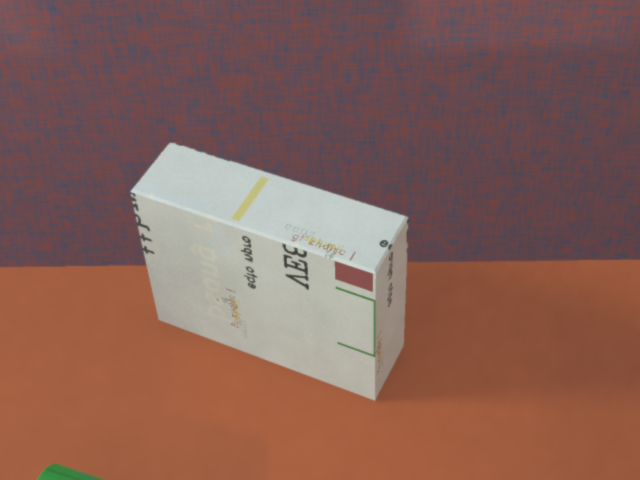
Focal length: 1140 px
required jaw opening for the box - 94 millimetres
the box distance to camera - 360 millimetres
